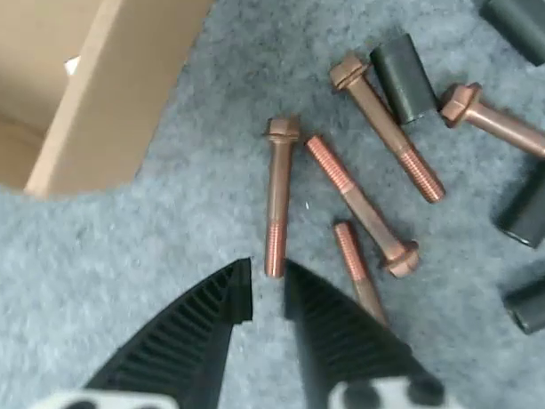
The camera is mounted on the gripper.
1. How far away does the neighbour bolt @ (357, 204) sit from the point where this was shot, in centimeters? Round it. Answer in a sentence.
In this image, the depth of the neighbour bolt @ (357, 204) is roughly 18cm.
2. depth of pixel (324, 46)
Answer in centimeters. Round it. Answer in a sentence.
Looking through the camera, pixel (324, 46) is about 18cm away.
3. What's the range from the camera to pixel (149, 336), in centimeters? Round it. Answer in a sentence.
Along the camera's viewing axis, pixel (149, 336) is 9cm out.
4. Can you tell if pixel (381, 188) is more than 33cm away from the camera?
no
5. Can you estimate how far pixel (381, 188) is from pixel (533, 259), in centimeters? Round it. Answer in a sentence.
The 3D distance between pixel (533, 259) and pixel (381, 188) comes to 8cm.
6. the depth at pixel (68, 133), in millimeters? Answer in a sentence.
From the lens, pixel (68, 133) is about 133mm away.
